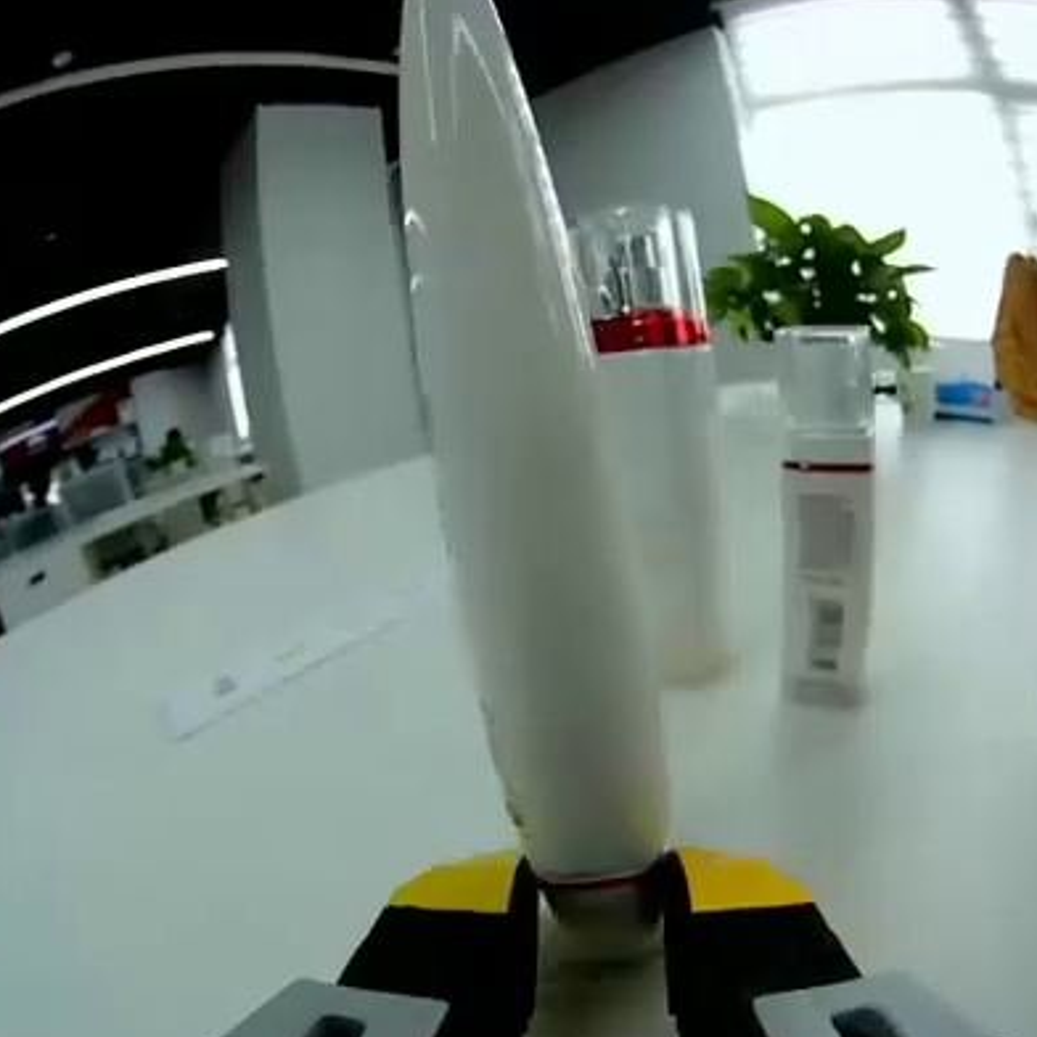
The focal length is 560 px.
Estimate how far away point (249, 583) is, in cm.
42.0
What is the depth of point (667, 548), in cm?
18.7
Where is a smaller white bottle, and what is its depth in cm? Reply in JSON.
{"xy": [826, 398], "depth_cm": 14.3}
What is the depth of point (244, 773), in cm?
18.2
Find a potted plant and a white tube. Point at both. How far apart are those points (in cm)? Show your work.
Potted plant: pixel (813, 271), depth ≈ 69.1 cm
White tube: pixel (533, 511), depth ≈ 6.6 cm
Gap in the image plane ≈ 59.2 cm
Depth gap = 69.1 - 6.6 = 62.5 cm
Total distance = √(gap in the image plane² + depth gap²) = √(59.2² + 62.5²) = 86.1 cm
